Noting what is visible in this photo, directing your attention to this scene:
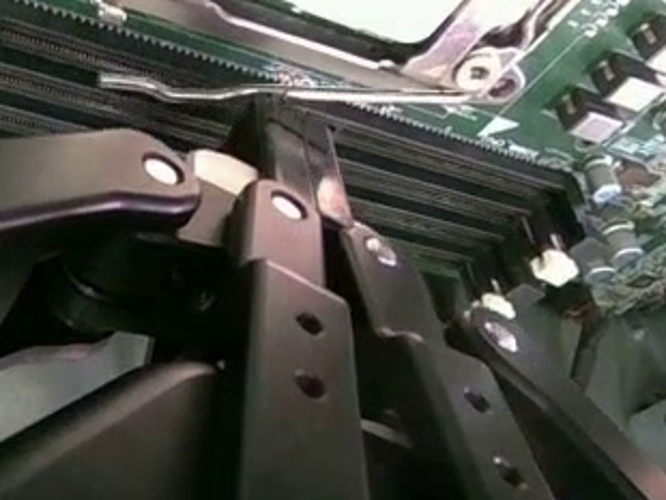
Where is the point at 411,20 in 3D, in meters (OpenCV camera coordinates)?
(0.013, -0.039, 0.147)

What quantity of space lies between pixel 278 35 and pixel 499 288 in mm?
96

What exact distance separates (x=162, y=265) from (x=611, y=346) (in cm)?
18.7

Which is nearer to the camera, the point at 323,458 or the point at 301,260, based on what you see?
the point at 323,458

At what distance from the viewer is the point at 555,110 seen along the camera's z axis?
7.27 inches

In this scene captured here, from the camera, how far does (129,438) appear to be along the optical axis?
0.249 feet

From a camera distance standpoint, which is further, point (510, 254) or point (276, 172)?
point (510, 254)

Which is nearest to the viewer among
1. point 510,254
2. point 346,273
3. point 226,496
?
point 226,496

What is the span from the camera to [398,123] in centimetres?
17.9

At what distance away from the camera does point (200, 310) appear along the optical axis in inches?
4.37

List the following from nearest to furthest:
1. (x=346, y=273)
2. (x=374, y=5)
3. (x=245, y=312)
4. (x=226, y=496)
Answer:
(x=226, y=496) → (x=245, y=312) → (x=346, y=273) → (x=374, y=5)

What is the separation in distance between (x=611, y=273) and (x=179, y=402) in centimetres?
17.3

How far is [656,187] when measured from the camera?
0.22 m

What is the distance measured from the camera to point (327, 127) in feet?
0.55

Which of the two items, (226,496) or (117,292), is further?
(117,292)

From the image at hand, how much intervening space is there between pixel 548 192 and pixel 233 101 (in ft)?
0.26

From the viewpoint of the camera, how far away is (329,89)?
0.538 ft

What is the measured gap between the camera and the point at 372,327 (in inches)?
4.33

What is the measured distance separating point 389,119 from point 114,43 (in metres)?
0.06

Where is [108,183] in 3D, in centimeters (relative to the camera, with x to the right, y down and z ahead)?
(-2.7, -0.8, 10.1)

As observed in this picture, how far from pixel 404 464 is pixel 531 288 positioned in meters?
0.12

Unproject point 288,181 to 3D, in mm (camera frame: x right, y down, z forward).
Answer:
(-7, -11, 133)

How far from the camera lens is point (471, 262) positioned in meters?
0.22
